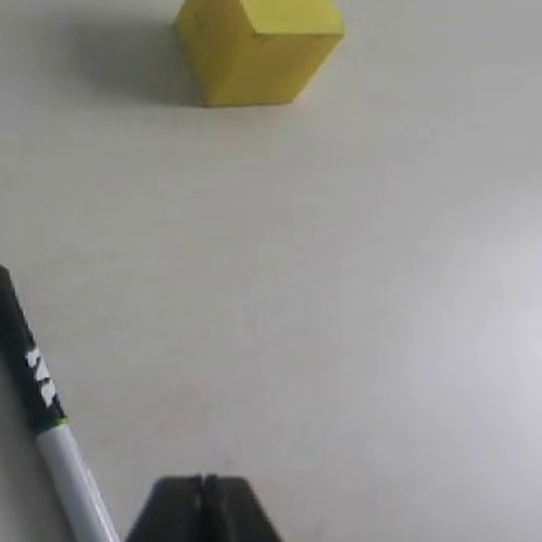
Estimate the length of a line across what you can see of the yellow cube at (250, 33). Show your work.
Actual span: about 9.4 cm
Edges: (177, 33), (344, 33)
Span in pixels = 344 - 177 = 167 px
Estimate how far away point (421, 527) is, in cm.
38.9
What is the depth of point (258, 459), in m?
0.372
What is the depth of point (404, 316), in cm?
44.4
